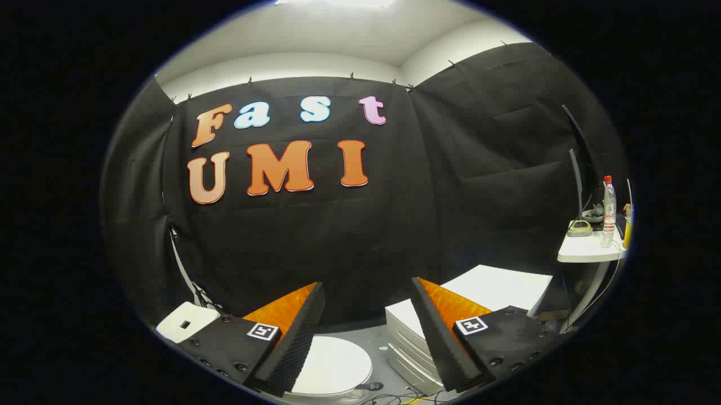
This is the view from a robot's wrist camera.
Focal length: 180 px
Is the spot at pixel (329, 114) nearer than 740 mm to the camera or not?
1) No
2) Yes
1

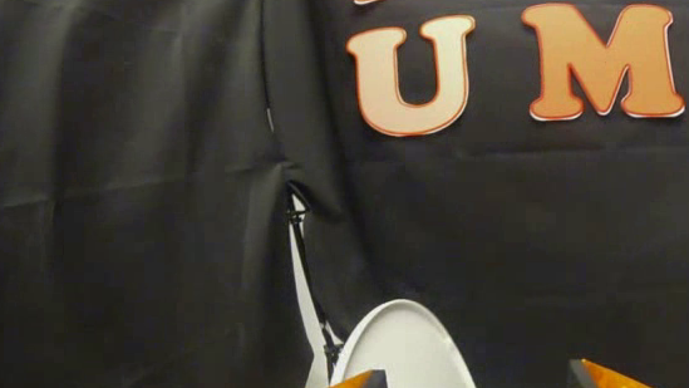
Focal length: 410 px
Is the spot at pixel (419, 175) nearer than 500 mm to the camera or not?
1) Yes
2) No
2

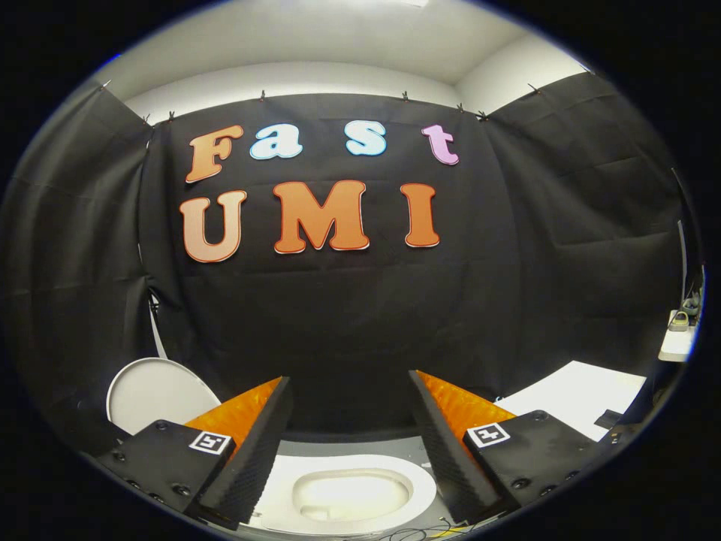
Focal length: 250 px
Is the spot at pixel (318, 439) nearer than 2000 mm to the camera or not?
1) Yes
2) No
1

